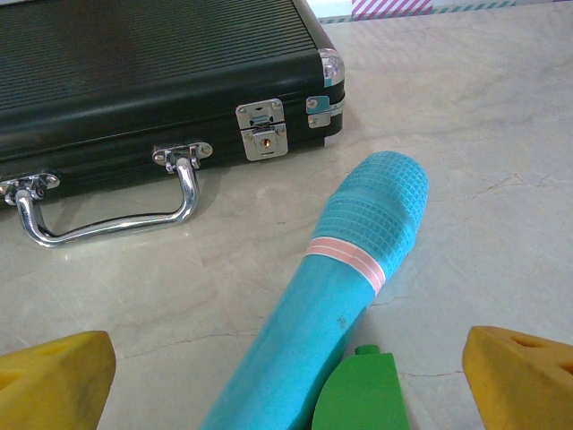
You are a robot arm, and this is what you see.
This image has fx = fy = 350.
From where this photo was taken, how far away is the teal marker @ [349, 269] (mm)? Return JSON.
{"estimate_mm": 141}
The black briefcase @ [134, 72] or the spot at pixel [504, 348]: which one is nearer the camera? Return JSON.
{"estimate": "spot at pixel [504, 348]"}
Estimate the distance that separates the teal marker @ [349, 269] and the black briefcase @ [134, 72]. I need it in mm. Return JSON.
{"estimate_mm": 168}
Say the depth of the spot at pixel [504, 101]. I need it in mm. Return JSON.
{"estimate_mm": 257}
